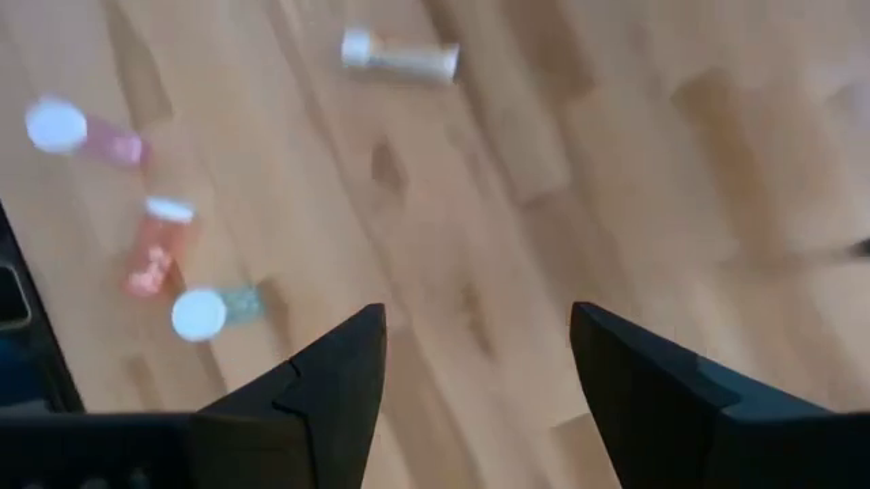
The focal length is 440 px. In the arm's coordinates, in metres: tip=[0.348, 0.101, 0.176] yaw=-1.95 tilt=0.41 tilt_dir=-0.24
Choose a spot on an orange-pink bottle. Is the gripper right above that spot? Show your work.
Orange-pink bottle: at (154, 245)
Where the gripper would land: (476, 286)
Offset right in the picture: about -0.210 m
Offset up in the picture: about 0.027 m
Picture right, in the arm's axes = (cos(yaw), sin(yaw)) = (cos(-1.95), sin(-1.95)) = (-0.370, -0.929)
Picture up, in the arm's axes = (-sin(yaw), cos(yaw)) = (0.929, -0.370)
Move = offset right * picture right + offset up * picture up = -0.210 * (-0.370, -0.929) + 0.027 * (0.929, -0.370) = (0.103, 0.185) m
Goal = tip + move = (0.348, 0.101) + (0.103, 0.185) = (0.451, 0.286) m
Distance to move = sqrt(0.103^2 + 0.185^2) = 0.212 m
Lined up (within 0.02 m)? 0.212 >= 0.02, so no
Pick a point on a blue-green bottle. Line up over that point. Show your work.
Blue-green bottle: at (211, 311)
Where the gripper would land: (476, 286)
Offset right in the picture: about -0.142 m
Offset up in the picture: about -0.011 m
Picture right, in the arm's axes = (cos(yaw), sin(yaw)) = (cos(-1.95), sin(-1.95)) = (-0.370, -0.929)
Picture up, in the arm's axes = (-sin(yaw), cos(yaw)) = (0.929, -0.370)
Move = offset right * picture right + offset up * picture up = -0.142 * (-0.370, -0.929) + (-0.011) * (0.929, -0.370) = (0.042, 0.136) m
Goal = tip + move = (0.348, 0.101) + (0.042, 0.136) = (0.390, 0.237) m
Distance to move = sqrt(0.042^2 + 0.136^2) = 0.142 m
Lined up before the move (within 0.02 m)? 0.142 >= 0.02, so no
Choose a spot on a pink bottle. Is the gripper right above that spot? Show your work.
Pink bottle: at (82, 133)
Where the gripper would land: (476, 286)
Offset right in the picture: about -0.215 m
Offset up in the picture: about 0.086 m
Picture right, in the arm's axes = (cos(yaw), sin(yaw)) = (cos(-1.95), sin(-1.95)) = (-0.370, -0.929)
Picture up, in the arm's axes = (-sin(yaw), cos(yaw)) = (0.929, -0.370)
Move = offset right * picture right + offset up * picture up = -0.215 * (-0.370, -0.929) + 0.086 * (0.929, -0.370) = (0.159, 0.168) m
Goal = tip + move = (0.348, 0.101) + (0.159, 0.168) = (0.507, 0.269) m
Distance to move = sqrt(0.159^2 + 0.168^2) = 0.231 m
Lined up (within 0.02 m)? 0.231 >= 0.02, so no
